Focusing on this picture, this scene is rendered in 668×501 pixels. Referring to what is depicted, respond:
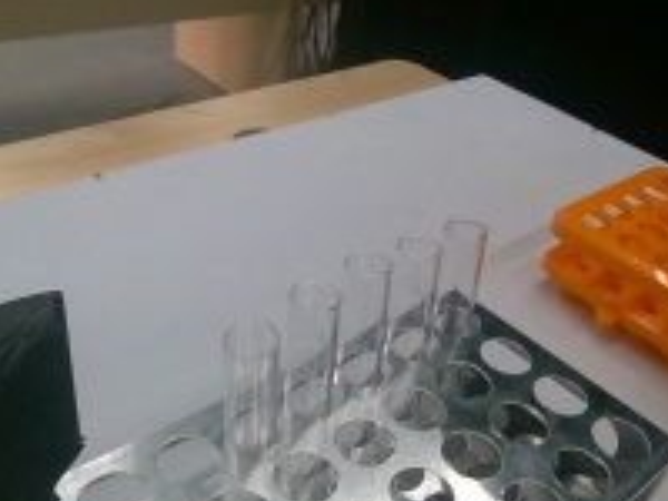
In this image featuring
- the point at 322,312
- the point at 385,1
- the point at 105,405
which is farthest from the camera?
the point at 385,1

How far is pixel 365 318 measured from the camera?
0.230m

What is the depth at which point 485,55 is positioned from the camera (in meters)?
1.486

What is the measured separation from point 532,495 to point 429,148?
38.0 cm

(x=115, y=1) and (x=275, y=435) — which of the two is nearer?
(x=275, y=435)

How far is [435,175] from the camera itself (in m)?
0.526

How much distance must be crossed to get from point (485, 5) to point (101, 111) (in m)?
1.097

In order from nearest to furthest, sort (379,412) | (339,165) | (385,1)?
(379,412), (339,165), (385,1)

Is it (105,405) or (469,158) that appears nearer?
(105,405)

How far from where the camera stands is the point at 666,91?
1196 mm

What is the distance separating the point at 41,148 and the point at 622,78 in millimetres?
1033

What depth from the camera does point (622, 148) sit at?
1.992ft

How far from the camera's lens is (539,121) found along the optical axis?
63.1 centimetres

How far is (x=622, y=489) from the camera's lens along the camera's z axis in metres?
0.214

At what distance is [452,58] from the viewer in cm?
156.4

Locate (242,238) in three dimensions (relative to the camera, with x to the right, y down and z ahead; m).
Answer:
(-0.054, -0.006, 0.428)

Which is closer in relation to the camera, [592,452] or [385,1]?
[592,452]

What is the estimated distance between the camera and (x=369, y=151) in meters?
0.542

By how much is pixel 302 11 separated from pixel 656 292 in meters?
1.648

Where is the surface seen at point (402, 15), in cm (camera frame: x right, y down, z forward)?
(14.0, -47.8, 152.6)

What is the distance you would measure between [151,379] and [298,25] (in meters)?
1.686

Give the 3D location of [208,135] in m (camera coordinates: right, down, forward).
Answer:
(-0.098, -0.089, 0.575)

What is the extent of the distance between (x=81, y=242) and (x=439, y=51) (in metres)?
1.275
